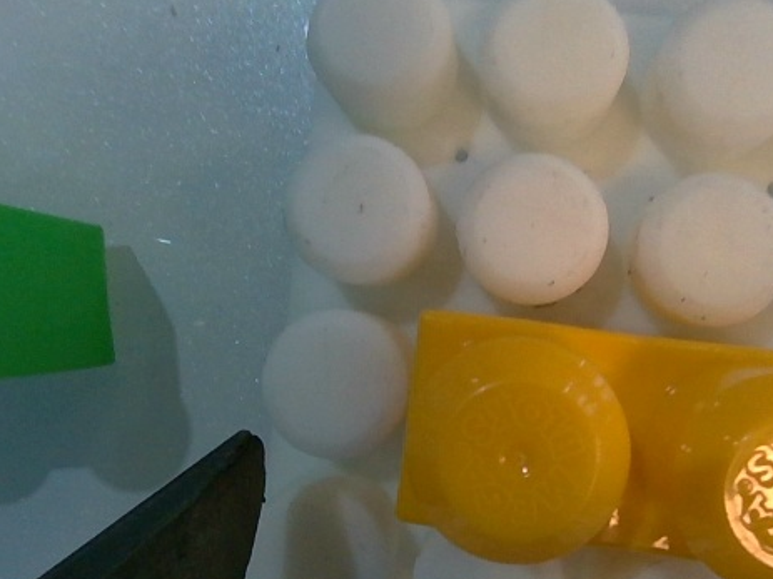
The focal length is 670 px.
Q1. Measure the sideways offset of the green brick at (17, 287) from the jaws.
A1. Left 9.1 centimeters

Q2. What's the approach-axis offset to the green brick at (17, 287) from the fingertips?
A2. 2.9 centimeters

